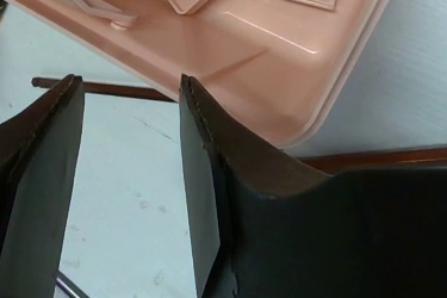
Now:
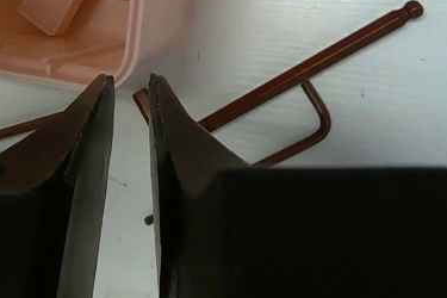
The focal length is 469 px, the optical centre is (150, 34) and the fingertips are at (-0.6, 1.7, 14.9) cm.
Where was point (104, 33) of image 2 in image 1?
[238, 30]
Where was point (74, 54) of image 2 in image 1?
[215, 71]
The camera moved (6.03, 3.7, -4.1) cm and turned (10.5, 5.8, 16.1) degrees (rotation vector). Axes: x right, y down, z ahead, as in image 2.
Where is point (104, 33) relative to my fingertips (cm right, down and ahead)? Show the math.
Match in image 1: (238, 30)
Lens distortion: small
With the camera's turn undone = (238, 30) rotated by (-10.5, -5.8, -16.1) degrees = (198, 97)
Parallax in x = 198 - 104 = 94 px
Pixels from centre = 198 - 150 = 48 px
Depth = (focal length * move right - pixels from centre * move ahead) / parallax = (469 * 6.03 - 48 * (-4.1)) / 94 = (2828.07 - (-196.8)) / 94 = 3024.87 / 94 = 32.2 cm
Right of the camera = (x - centre x) * depth / focal length = (104 - 150) * 32.2 / 469 = -3.2 cm
Down from the camera = (y - centre y) * depth / focal length = (33 - 34) * 32.2 / 469 = -0.1 cm
From the fingertips = (right, down, depth) - fingertips = (-3.2, -0.1, 32.2) - (-0.6, 1.7, 14.9) = (-2.6, -1.8, 17.3) cm
Would closing now pinch that exact spot? no
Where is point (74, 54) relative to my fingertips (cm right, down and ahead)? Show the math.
Match in image 1: (215, 71)
Lens distortion: small
With the camera's turn undone = (215, 71) rotated by (-10.5, -5.8, -16.1) degrees = (189, 144)
Parallax in x = 189 - 74 = 115 px
Pixels from centre = 189 - 150 = 39 px
Depth = (focal length * move right - pixels from centre * move ahead) / parallax = (469 * 6.03 - 39 * (-4.1)) / 115 = (2828.07 - (-159.9)) / 115 = 2987.97 / 115 = 26.0 cm
Right of the camera = (x - centre x) * depth / focal length = (74 - 150) * 26.0 / 469 = -4.2 cm
Down from the camera = (y - centre y) * depth / focal length = (54 - 34) * 26.0 / 469 = 1.1 cm
From the fingertips = (right, down, depth) - fingertips = (-4.2, 1.1, 26.0) - (-0.6, 1.7, 14.9) = (-3.6, -0.6, 11.1) cm
Would closing now pinch that exact spot? no
